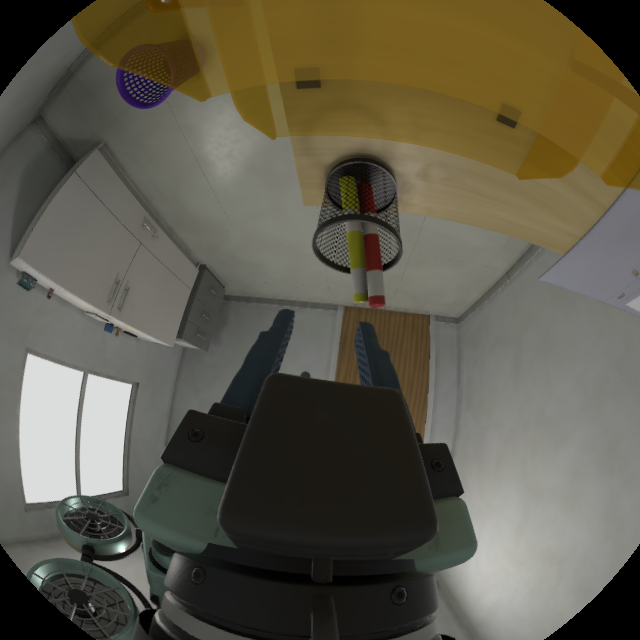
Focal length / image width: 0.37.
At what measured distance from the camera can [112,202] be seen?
2.853 feet

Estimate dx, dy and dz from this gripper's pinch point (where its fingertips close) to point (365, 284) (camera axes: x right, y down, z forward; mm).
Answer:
(40, -39, 54)

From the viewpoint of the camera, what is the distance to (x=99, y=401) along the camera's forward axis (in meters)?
1.26

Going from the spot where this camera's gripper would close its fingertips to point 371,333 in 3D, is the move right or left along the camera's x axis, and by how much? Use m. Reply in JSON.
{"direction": "right", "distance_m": 0.029}

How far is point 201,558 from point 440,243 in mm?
1567

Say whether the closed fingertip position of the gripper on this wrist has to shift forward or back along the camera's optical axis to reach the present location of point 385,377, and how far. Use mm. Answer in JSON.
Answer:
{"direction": "back", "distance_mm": 63}

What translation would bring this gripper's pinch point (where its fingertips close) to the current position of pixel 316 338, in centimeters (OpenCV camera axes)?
(-3.8, 17.6, 212.8)

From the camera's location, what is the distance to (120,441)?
142.4 cm

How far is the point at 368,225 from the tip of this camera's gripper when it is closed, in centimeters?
11.8

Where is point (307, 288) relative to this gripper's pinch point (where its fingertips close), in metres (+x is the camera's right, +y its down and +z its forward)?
(-0.119, -0.295, 1.988)

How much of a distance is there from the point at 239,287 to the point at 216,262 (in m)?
0.47

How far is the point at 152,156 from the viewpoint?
2.750ft

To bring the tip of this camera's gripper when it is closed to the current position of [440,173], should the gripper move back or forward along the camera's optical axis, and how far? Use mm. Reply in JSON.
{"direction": "forward", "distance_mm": 25}

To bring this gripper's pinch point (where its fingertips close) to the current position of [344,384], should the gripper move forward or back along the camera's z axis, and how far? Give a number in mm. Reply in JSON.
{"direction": "back", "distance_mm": 119}

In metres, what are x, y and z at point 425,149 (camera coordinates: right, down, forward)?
(0.103, -0.167, 0.172)

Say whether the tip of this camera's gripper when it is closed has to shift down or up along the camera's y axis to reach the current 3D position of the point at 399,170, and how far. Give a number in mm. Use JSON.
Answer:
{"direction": "up", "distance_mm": 163}

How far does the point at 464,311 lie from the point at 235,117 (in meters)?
2.39

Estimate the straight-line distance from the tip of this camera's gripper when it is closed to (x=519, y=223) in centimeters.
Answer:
29.4

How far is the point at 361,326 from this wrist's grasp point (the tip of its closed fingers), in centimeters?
2.7

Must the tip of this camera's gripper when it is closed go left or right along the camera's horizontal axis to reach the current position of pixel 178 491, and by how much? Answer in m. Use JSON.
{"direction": "left", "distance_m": 0.035}
